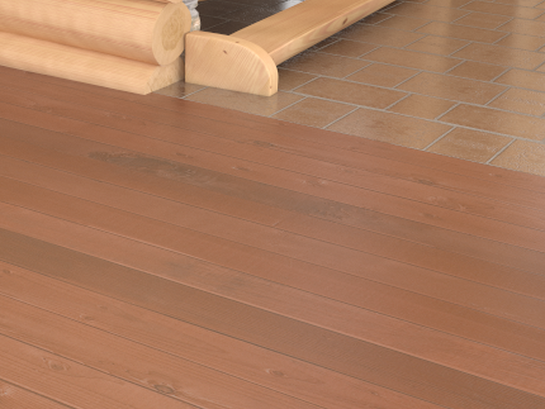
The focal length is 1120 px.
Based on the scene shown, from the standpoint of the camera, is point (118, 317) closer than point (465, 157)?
Yes

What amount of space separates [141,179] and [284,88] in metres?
1.51

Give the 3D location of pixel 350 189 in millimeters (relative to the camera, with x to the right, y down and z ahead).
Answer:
(324, -65, 4691)

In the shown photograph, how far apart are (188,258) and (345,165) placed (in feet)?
3.85

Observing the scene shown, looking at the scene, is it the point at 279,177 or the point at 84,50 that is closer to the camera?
the point at 279,177

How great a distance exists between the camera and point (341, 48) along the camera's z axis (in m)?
6.79

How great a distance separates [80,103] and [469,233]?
2.24 meters

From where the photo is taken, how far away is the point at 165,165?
4.87 m

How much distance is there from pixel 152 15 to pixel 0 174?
1409 mm

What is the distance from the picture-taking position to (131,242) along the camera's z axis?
163 inches

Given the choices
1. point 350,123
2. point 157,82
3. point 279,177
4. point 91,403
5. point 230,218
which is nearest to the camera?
point 91,403

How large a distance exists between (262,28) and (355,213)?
7.29 feet

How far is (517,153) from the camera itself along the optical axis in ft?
17.0

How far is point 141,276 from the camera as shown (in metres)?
3.88

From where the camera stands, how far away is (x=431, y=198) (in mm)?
4634

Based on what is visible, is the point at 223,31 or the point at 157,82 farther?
the point at 223,31

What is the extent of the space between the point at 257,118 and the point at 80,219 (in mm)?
1455

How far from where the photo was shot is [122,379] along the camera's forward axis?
328 cm

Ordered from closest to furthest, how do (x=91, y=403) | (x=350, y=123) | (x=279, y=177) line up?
(x=91, y=403) → (x=279, y=177) → (x=350, y=123)

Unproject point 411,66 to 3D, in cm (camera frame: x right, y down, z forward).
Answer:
(80, -80, 647)

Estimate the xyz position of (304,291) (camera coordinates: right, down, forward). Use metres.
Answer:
(0.11, 0.29, 3.82)

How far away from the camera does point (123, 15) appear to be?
5772 millimetres

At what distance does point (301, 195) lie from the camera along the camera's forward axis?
4.61 metres
